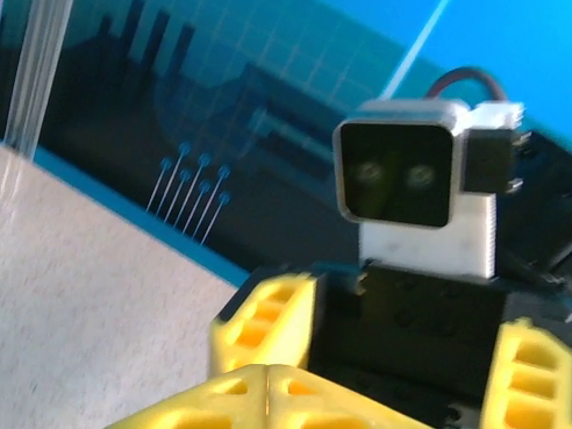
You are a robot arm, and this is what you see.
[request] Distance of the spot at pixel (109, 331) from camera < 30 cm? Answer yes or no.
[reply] No.
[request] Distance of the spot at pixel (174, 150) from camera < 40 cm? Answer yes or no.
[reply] No.
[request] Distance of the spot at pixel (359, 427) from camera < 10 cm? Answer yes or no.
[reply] Yes.
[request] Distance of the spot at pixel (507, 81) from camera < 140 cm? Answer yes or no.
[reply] Yes.
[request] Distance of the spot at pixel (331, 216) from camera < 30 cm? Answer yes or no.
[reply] No.
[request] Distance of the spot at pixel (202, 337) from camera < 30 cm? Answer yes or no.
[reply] No.
